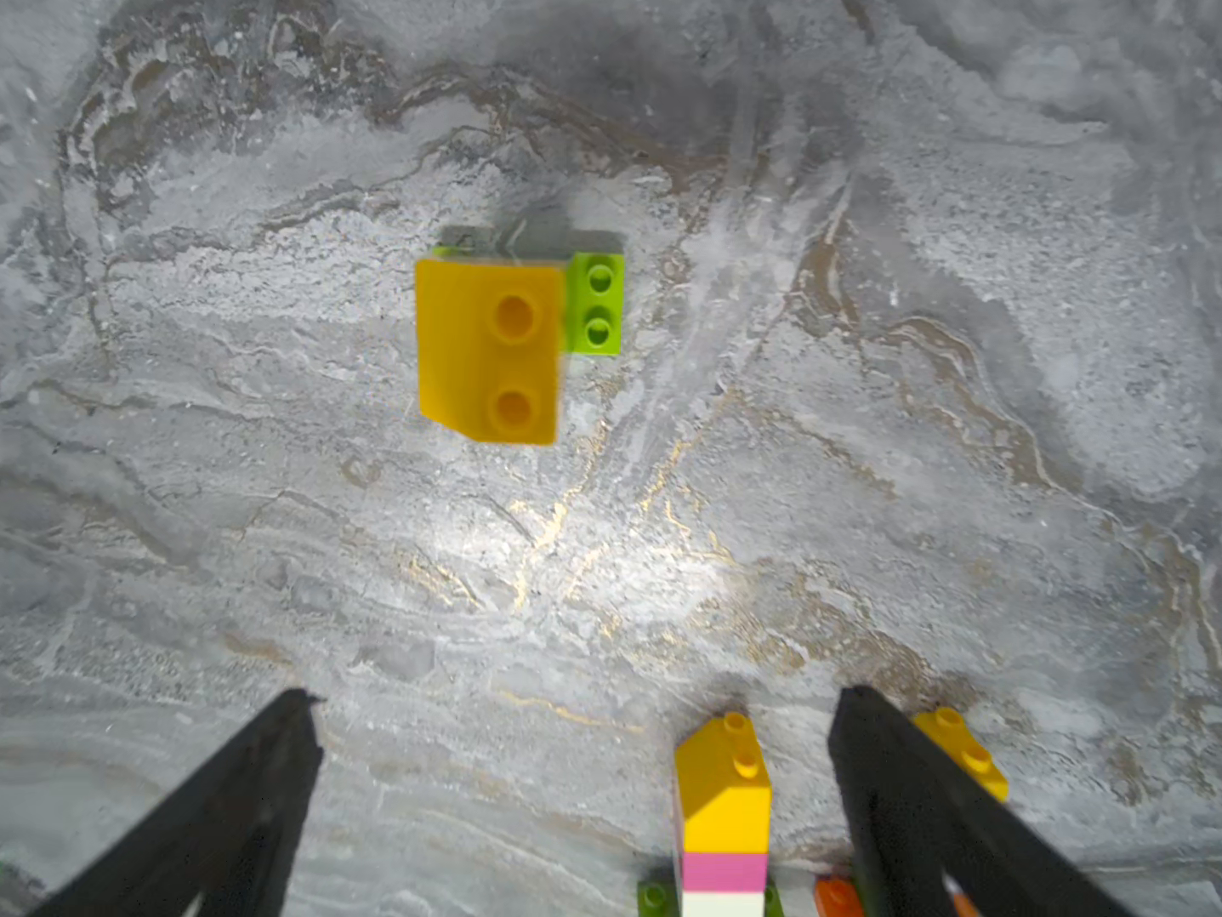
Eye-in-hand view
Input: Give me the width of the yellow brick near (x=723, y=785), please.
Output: roughly 1.4 inches
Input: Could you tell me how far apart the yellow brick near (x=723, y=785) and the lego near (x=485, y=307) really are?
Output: roughly 7.8 inches
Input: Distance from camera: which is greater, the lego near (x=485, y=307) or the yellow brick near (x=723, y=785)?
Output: the yellow brick
